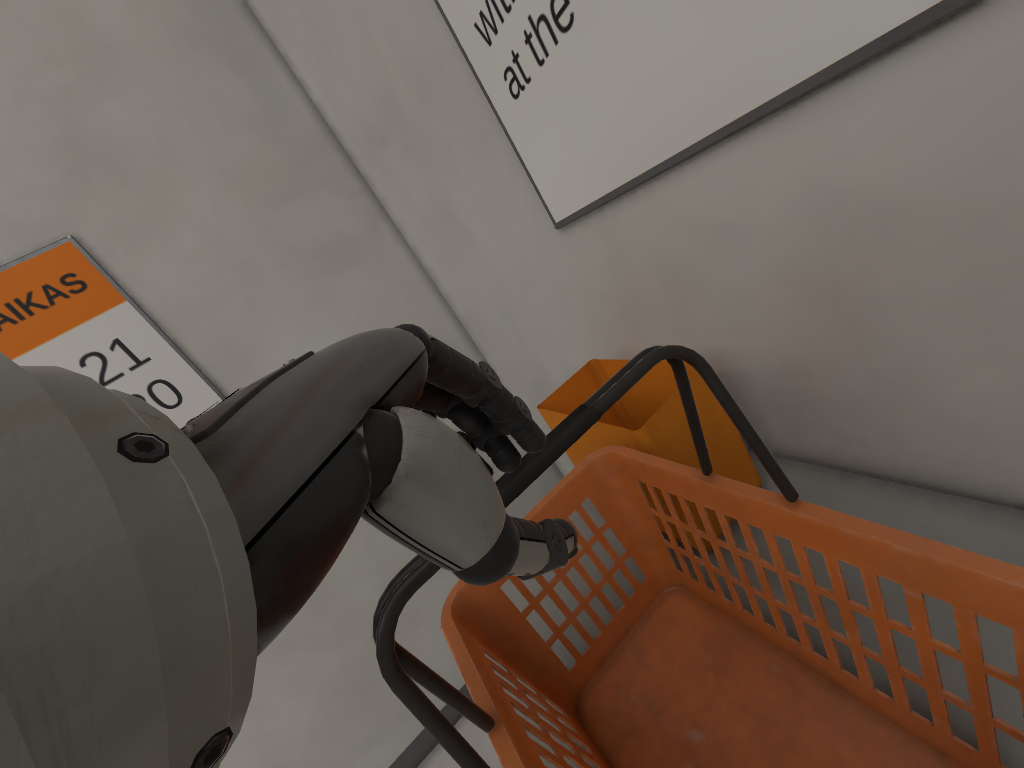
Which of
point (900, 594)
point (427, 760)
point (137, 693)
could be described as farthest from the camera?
point (427, 760)

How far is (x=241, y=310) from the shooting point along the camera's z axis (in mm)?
1168

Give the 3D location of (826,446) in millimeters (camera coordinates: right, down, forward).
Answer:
(458, 91, 571)

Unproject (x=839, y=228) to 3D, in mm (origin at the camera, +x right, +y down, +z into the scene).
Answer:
(329, -156, 395)

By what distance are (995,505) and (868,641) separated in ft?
0.723

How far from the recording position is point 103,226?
3.370 feet

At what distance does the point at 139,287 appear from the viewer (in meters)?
1.065

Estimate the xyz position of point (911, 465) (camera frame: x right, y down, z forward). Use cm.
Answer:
(50.1, 10.2, 49.2)

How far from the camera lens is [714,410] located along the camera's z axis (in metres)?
0.566

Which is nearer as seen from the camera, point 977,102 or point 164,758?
point 164,758

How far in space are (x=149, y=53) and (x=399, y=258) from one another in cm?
79.3

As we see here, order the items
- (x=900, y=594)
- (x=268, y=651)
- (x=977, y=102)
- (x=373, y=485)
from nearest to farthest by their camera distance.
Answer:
1. (x=373, y=485)
2. (x=977, y=102)
3. (x=900, y=594)
4. (x=268, y=651)

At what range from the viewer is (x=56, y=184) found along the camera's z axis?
985 mm

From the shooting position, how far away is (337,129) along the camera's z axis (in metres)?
1.209

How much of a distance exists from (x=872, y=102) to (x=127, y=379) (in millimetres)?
1541

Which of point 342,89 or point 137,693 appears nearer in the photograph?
point 137,693

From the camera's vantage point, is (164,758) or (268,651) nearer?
(164,758)

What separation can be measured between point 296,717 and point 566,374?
1.441 metres

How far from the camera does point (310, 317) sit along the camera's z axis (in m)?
1.248

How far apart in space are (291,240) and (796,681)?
1472 mm

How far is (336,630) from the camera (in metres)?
1.338

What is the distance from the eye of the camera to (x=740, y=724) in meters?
0.402

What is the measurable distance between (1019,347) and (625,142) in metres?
0.440
